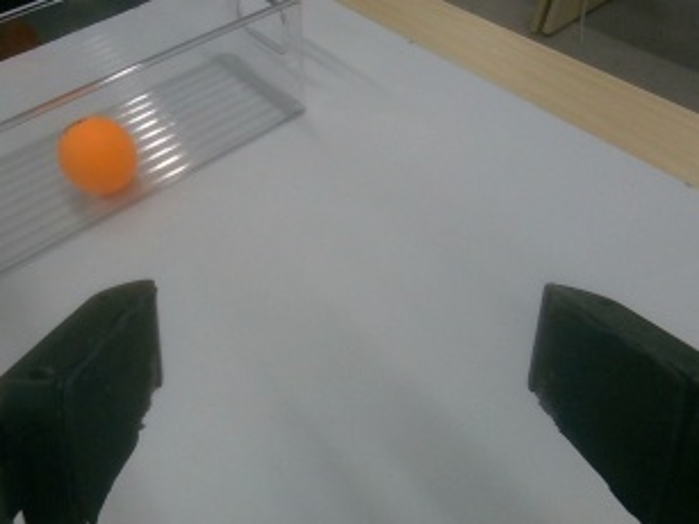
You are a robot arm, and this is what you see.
How far is the orange ball located at (96, 149) from where the picture was taken in centimetres? -> 25.2 cm.
How wide is the orange ball located at (96, 149), so I know how far to open the claw in centimetres? -> 3.9 cm.
